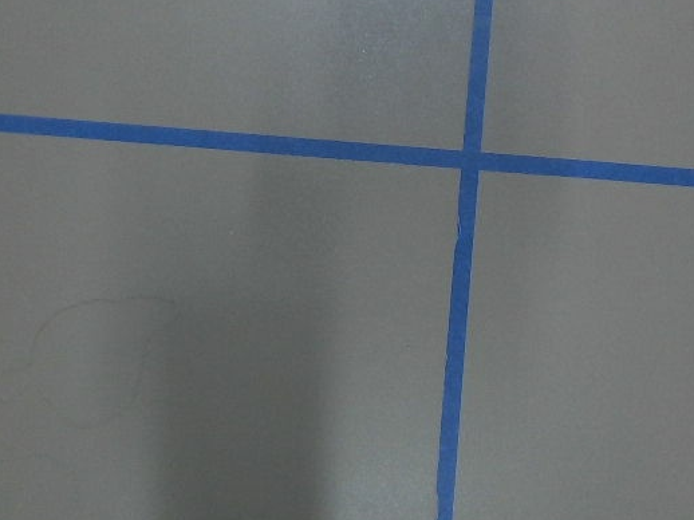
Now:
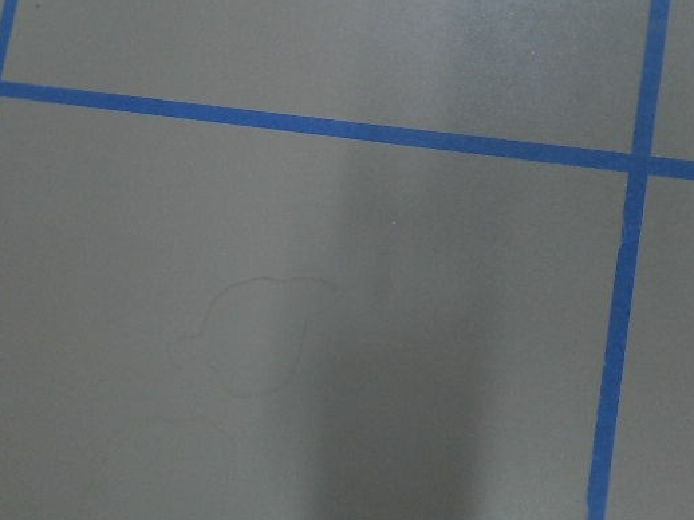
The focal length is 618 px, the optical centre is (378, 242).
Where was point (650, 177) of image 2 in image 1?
[481, 173]
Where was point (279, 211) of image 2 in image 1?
[109, 225]
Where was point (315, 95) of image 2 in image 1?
[140, 101]
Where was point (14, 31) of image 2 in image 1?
out of view
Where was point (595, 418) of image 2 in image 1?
[440, 411]
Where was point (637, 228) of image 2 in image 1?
[470, 224]
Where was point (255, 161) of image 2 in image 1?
[79, 174]
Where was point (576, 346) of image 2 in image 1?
[419, 343]
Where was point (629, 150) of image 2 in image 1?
[460, 147]
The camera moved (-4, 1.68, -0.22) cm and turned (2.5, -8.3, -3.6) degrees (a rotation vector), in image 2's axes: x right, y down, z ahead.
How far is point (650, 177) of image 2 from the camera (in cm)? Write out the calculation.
In image 1: (481, 173)
Lens distortion: small
With the camera's turn undone = (481, 173) rotated by (-2.5, 8.3, 3.6) degrees = (579, 208)
Disparity in x = 579 − 650 = -71 px
Pixels from centre = 579 − 378 = 201 px
Depth = (focal length × move right − pixels from centre × move ahead) ÷ disparity = (618 × (-4) − 201 × (-0.22)) ÷ (-71) = (-2472 − (-44.22)) ÷ (-71) = -2427.78 ÷ (-71) = 34.2 cm
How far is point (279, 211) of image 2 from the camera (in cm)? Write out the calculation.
In image 1: (109, 225)
Lens distortion: small
With the camera's turn undone = (109, 225) rotated by (-2.5, 8.3, 3.6) degrees = (211, 239)
Disparity in x = 211 − 279 = -68 px
Pixels from centre = 211 − 378 = -167 px
Depth = (focal length × move right − pixels from centre × move ahead) ÷ disparity = (618 × (-4) − (-167) × (-0.22)) ÷ (-68) = (-2472 − 36.74) ÷ (-68) = -2508.74 ÷ (-68) = 36.9 cm
